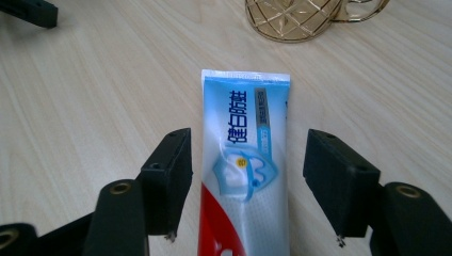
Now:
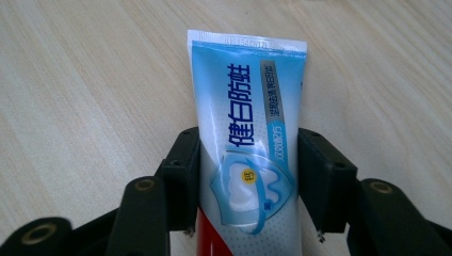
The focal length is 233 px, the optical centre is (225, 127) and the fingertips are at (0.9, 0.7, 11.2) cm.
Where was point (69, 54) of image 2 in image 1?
[116, 90]
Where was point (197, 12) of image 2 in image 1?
[207, 58]
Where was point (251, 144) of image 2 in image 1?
[244, 142]
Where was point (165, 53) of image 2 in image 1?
[183, 87]
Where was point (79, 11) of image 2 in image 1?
[124, 62]
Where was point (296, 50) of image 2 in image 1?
[282, 80]
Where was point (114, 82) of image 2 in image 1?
[145, 108]
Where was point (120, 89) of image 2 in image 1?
[150, 112]
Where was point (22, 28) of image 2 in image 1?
[87, 75]
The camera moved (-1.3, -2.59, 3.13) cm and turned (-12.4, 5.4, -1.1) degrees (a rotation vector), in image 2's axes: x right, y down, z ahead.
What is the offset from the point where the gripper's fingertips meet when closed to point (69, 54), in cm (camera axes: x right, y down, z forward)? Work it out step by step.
Match in image 1: (116, 90)
Lens distortion: small
With the camera's turn undone = (116, 90) rotated by (12.4, -5.4, 1.1) degrees = (81, 29)
Parallax in y = 29 - 54 = -25 px
Pixels from centre = 29 - 127 = -98 px
Depth = (focal length * move down - pixels from centre * move ahead) / parallax = (233 * (-2.59) - (-98) * 3.13) / (-25) = (-603.47 - (-306.74)) / (-25) = -296.73 / (-25) = 11.9 cm
Right of the camera = (x - centre x) * depth / focal length = (69 - 225) * 11.9 / 233 = -8.0 cm
Down from the camera = (y - centre y) * depth / focal length = (54 - 127) * 11.9 / 233 = -3.7 cm
From the fingertips = (right, down, depth) - fingertips = (-8.0, -3.7, 11.9) - (0.9, 0.7, 11.2) = (-8.9, -4.4, 0.7) cm
Between the fingers? no
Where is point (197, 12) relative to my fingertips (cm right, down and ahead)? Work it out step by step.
Match in image 1: (207, 58)
Lens distortion: small
With the camera's turn undone = (207, 58) rotated by (12.4, -5.4, 1.1) degrees = (184, -4)
Parallax in y = -4 - 12 = -16 px
Pixels from centre = -4 - 127 = -131 px
Depth = (focal length * move down - pixels from centre * move ahead) / parallax = (233 * (-2.59) - (-131) * 3.13) / (-16) = (-603.47 - (-410.03)) / (-16) = -193.44 / (-16) = 12.1 cm
Right of the camera = (x - centre x) * depth / focal length = (197 - 225) * 12.1 / 233 = -1.5 cm
Down from the camera = (y - centre y) * depth / focal length = (12 - 127) * 12.1 / 233 = -6.0 cm
From the fingertips = (right, down, depth) - fingertips = (-1.5, -6.0, 12.1) - (0.9, 0.7, 11.2) = (-2.4, -6.7, 0.9) cm
Between the fingers? no
